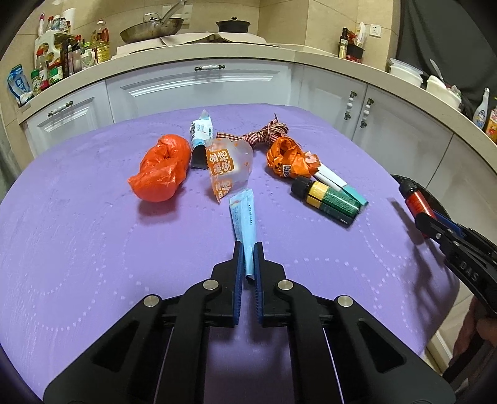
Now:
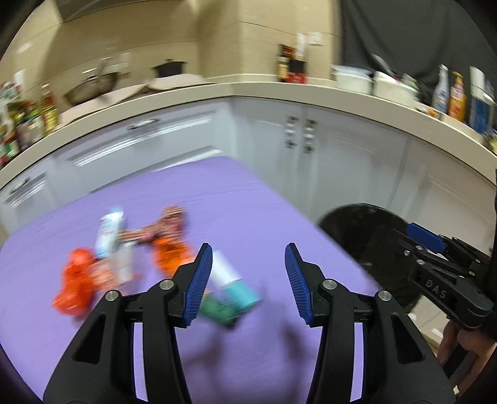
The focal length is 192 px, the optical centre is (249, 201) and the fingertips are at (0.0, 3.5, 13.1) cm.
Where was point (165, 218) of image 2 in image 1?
[269, 128]
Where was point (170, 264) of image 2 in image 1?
[286, 161]
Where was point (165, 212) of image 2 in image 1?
[268, 124]
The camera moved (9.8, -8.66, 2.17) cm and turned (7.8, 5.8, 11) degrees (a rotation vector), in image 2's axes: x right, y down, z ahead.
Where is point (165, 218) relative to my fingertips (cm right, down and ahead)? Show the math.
In image 1: (269, 128)
Lens distortion: too large to triangulate
Depth ~ 23.1 cm
Right of the camera ~ -11.0 cm
Down from the camera ~ 2.2 cm
From the fingertips = (right, down, depth) - fingertips = (-11.0, 2.2, 23.1) - (0.0, 3.5, 13.1) = (-11.0, -1.3, 10.0) cm
Would the fingertips close on that exact spot? no
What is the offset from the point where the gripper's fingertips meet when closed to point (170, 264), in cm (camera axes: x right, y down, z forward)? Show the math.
In image 1: (286, 161)
Lens distortion: too large to triangulate
Depth ~ 17.8 cm
Right of the camera ~ -8.1 cm
Down from the camera ~ 6.5 cm
From the fingertips = (right, down, depth) - fingertips = (-8.1, 6.5, 17.8) - (0.0, 3.5, 13.1) = (-8.1, 3.0, 4.7) cm
Would the fingertips close on that exact spot? no
